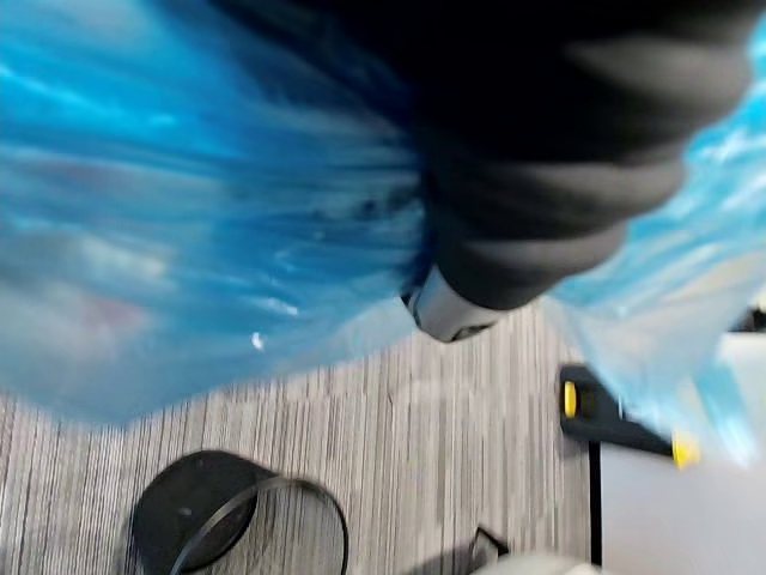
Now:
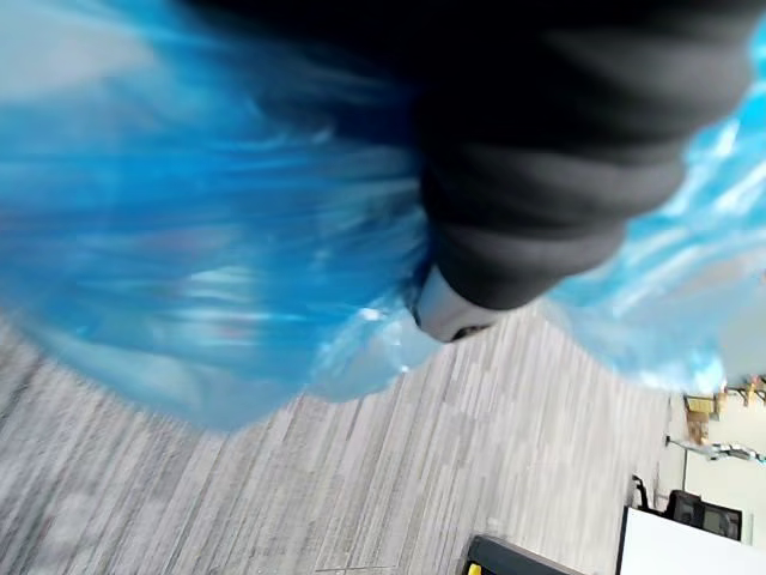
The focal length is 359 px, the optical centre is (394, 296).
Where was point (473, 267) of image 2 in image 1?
on the gripper
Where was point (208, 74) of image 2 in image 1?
out of view
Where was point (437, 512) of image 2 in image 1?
[523, 344]
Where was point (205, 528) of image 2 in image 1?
[377, 362]
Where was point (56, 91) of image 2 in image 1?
out of view
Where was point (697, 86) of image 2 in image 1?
on the gripper
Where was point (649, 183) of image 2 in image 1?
on the gripper
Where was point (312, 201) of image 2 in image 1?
moved
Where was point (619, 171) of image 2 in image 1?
on the gripper
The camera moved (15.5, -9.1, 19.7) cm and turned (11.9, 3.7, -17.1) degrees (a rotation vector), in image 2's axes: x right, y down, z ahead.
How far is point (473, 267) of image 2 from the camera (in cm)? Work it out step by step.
Match in image 1: it moves with the camera, so can't triangulate
Depth ≈ 7.3 cm
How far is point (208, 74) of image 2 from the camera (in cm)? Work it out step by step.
Match in image 1: out of view, so can't triangulate
Depth ≈ 7.0 cm
